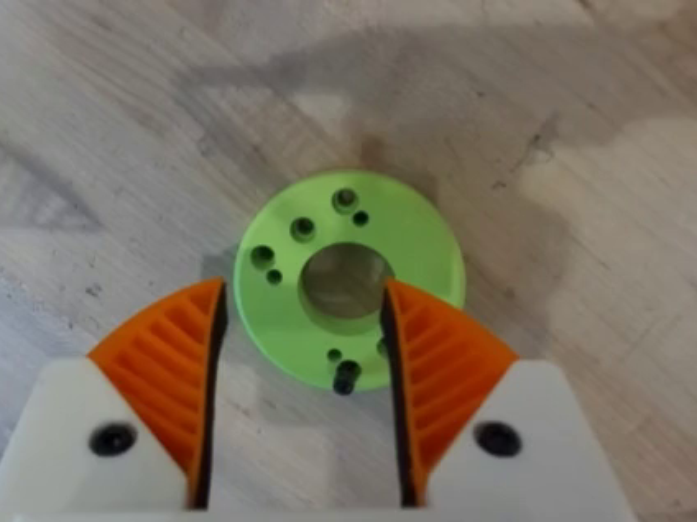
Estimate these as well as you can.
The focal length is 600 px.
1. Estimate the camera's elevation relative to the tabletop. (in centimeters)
24.1
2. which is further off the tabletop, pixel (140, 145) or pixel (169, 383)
pixel (169, 383)
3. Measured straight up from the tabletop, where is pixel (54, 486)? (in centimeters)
17.5
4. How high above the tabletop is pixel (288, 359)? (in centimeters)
1.8
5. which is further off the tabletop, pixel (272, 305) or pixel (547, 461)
pixel (547, 461)
